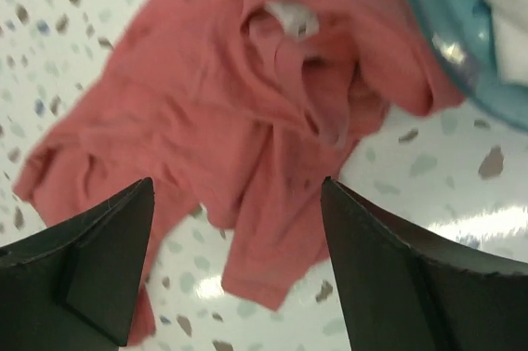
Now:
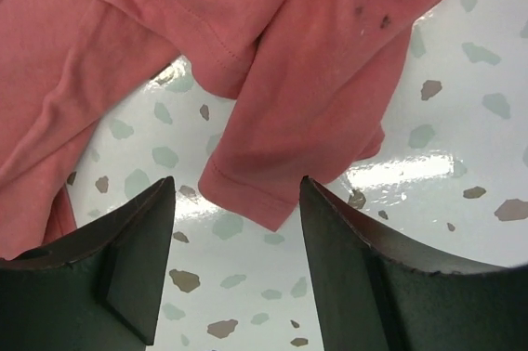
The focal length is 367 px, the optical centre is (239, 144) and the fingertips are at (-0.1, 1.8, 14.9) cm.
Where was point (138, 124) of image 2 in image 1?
[184, 243]
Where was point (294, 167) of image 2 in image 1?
[277, 268]
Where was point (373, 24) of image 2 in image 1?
[299, 185]
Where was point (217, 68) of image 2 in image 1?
[220, 212]
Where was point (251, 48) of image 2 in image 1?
[239, 203]
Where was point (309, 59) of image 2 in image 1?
[270, 208]
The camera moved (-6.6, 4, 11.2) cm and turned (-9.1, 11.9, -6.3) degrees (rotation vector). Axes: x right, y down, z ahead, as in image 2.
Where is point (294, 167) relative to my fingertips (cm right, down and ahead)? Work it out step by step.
In image 1: (277, 268)
Lens distortion: small
Corrected for the turn = (277, 268) rotated by (9.1, -11.9, 6.3) degrees = (190, 205)
Parallax in x = 190 - 294 = -104 px
Pixels from centre = 190 - 239 = -49 px
Depth = (focal length * move right - pixels from centre * move ahead) / parallax = (367 * (-6.6) - (-49) * 11.2) / (-104) = (-2422.2 - (-548.8)) / (-104) = -1873.4 / (-104) = 18.0 cm
Right of the camera = (x - centre x) * depth / focal length = (294 - 239) * 18.0 / 367 = 2.7 cm
Down from the camera = (y - centre y) * depth / focal length = (167 - 144) * 18.0 / 367 = 1.1 cm
Offset = (right, down, depth) - fingertips = (2.7, 1.1, 18.0) - (-0.1, 1.8, 14.9) = (2.8, -0.7, 3.1) cm
Between the fingers? no
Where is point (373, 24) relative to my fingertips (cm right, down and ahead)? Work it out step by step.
In image 1: (299, 185)
Lens distortion: small
Corrected for the turn = (299, 185) rotated by (9.1, -11.9, 6.3) degrees = (221, 128)
Parallax in x = 221 - 373 = -152 px
Pixels from centre = 221 - 239 = -18 px
Depth = (focal length * move right - pixels from centre * move ahead) / parallax = (367 * (-6.6) - (-18) * 11.2) / (-152) = (-2422.2 - (-201.6)) / (-152) = -2220.6 / (-152) = 14.6 cm
Right of the camera = (x - centre x) * depth / focal length = (373 - 239) * 14.6 / 367 = 5.3 cm
Down from the camera = (y - centre y) * depth / focal length = (24 - 144) * 14.6 / 367 = -4.8 cm
Offset = (right, down, depth) - fingertips = (5.3, -4.8, 14.6) - (-0.1, 1.8, 14.9) = (5.4, -6.6, -0.3) cm
Between the fingers? no
